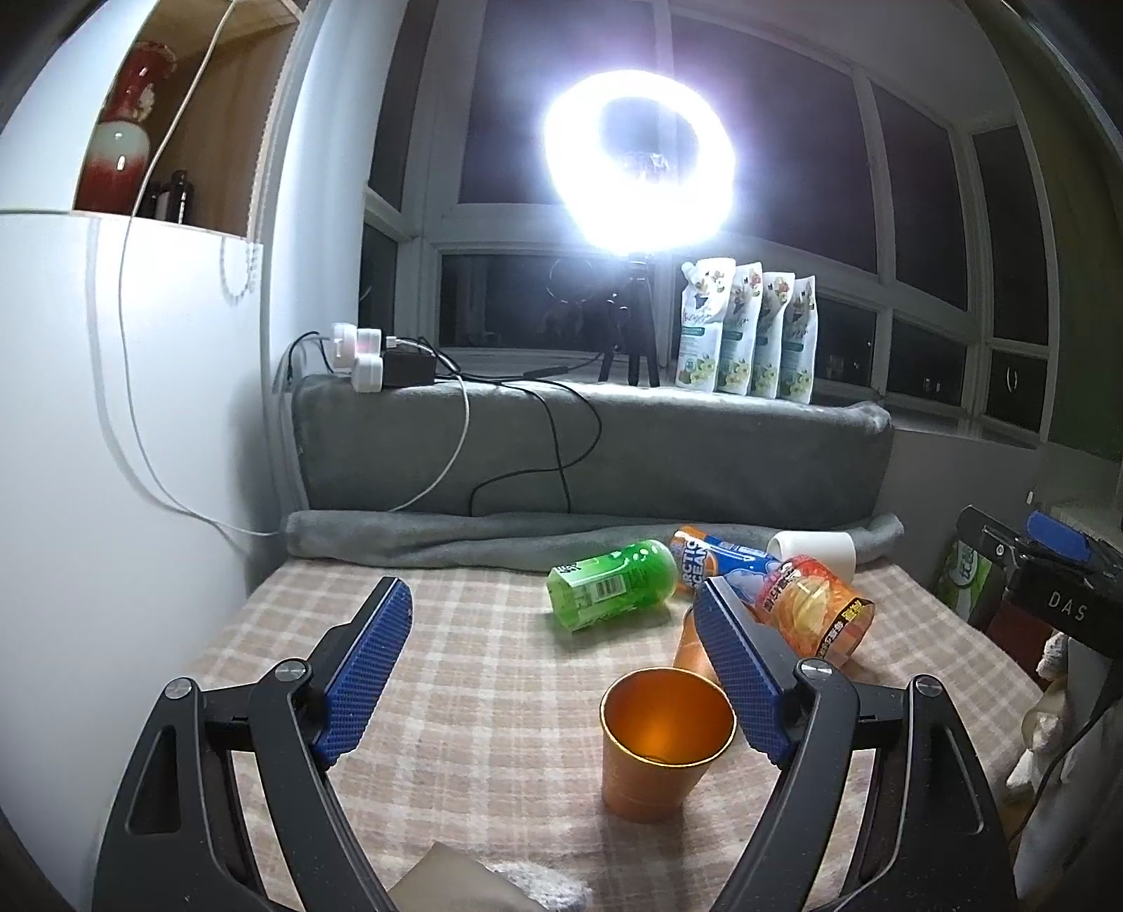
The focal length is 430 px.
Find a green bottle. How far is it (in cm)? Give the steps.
Location: (610, 583)
Edges: (550, 603), (677, 565)
Span in pixels = √((677 − 550)² + (603 − 565)²) = 133 px
True span ≈ 12.6 cm
Distance = focal length × true span ÷ span in pixels = 430 × 12.6 ÷ 133 = 40.7 cm
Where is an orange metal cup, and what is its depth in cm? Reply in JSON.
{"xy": [663, 744], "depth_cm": 22.4}
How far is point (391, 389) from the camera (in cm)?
46.9
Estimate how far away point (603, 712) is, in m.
0.19
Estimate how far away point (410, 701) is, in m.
0.28
